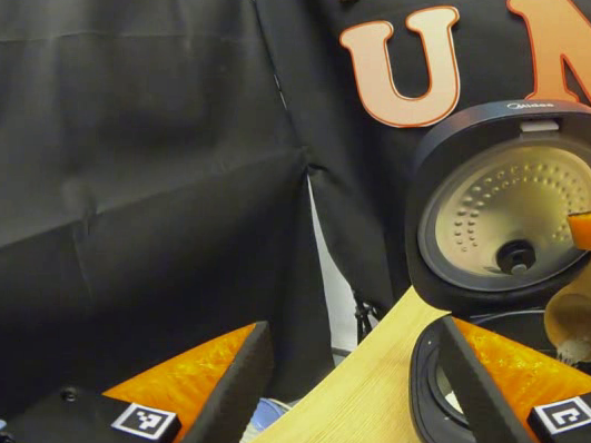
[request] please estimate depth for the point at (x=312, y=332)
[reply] Roughly 1200 mm.
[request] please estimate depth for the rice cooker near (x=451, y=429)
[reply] Roughly 225 mm.
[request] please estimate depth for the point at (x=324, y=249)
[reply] Roughly 1179 mm.
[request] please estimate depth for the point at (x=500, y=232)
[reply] Roughly 312 mm.
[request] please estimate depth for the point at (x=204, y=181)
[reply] Roughly 787 mm.
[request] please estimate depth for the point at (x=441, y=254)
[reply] Roughly 340 mm.
